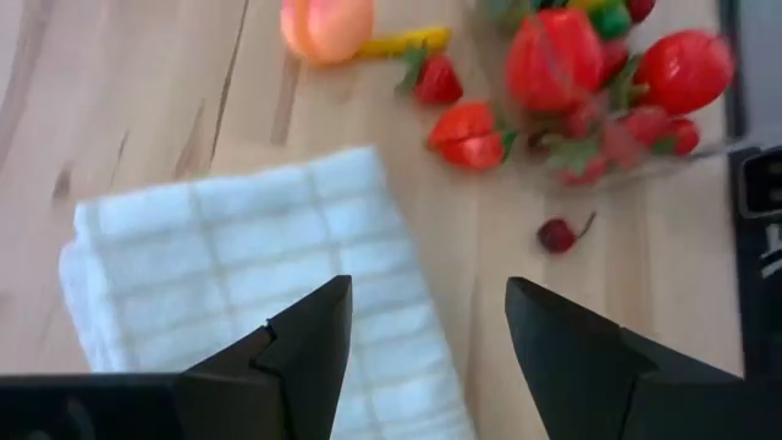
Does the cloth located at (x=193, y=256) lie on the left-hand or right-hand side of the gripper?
Left.
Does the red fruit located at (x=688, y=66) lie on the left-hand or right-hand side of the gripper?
Right.
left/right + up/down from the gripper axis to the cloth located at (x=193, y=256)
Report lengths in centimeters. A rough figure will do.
Left: 12 cm / down: 3 cm.
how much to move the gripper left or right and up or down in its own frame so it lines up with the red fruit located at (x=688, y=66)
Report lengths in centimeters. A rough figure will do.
Right: 18 cm / up: 6 cm.
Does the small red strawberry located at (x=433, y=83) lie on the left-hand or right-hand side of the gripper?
Right.
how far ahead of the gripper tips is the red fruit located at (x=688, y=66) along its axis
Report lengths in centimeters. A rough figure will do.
18 cm.
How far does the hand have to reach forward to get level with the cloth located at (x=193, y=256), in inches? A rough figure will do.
4 in.
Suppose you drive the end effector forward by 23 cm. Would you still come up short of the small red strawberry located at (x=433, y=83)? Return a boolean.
False
